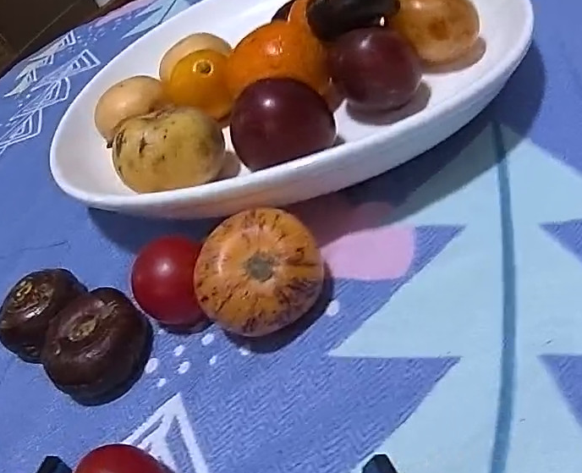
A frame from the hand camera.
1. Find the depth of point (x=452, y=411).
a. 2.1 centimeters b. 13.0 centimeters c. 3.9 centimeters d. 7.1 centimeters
b
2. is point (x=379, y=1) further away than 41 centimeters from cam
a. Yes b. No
b
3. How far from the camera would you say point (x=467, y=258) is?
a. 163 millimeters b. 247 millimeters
a
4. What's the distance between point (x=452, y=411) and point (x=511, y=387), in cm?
1.8 centimeters
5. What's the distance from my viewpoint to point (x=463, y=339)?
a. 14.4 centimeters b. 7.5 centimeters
a
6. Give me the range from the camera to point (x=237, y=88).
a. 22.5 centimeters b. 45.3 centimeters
a
